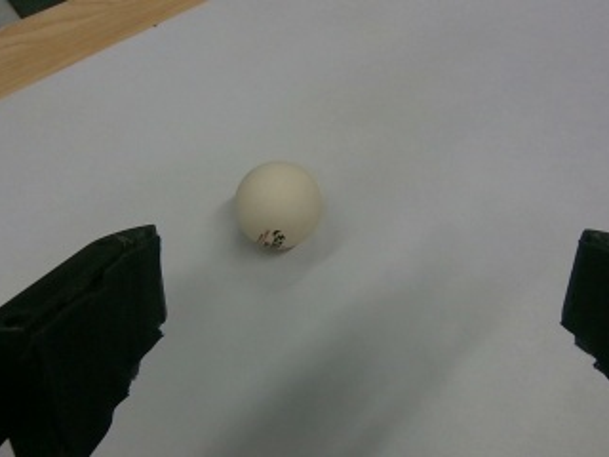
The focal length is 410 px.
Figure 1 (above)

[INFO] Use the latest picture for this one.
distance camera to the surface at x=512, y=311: 18.8 centimeters
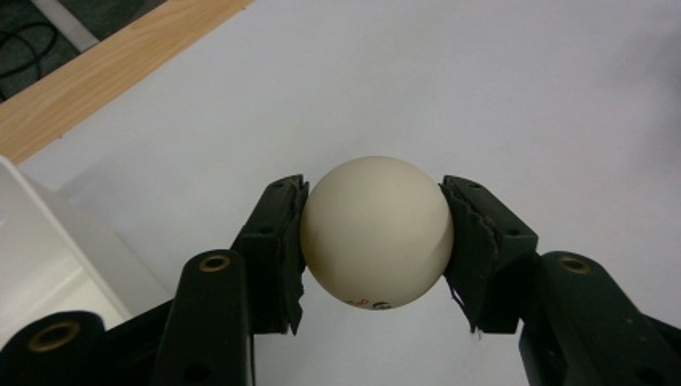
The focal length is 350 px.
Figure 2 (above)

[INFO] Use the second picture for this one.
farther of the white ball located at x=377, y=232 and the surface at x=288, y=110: the surface at x=288, y=110
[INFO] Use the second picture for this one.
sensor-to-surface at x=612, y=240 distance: 24.3 centimeters
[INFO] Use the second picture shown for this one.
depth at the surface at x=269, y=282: 7.5 centimeters
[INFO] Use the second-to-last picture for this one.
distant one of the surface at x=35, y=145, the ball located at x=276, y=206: the surface at x=35, y=145
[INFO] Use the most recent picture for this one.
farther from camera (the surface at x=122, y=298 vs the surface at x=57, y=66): the surface at x=57, y=66
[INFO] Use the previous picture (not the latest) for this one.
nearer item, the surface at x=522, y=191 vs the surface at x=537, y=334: the surface at x=537, y=334
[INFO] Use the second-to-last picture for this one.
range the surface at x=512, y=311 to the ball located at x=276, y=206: 12.0 centimeters
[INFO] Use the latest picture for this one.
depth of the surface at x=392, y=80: 30.3 centimeters
